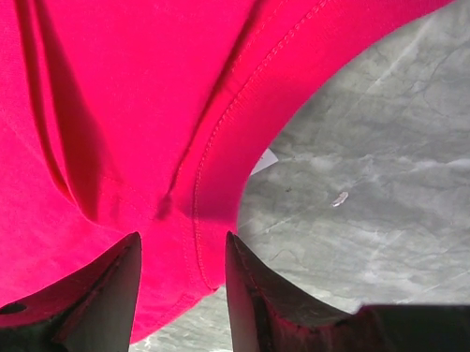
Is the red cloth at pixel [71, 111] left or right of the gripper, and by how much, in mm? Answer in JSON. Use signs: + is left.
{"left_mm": 43}
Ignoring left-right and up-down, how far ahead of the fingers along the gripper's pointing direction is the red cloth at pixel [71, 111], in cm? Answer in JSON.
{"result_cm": 3.5}
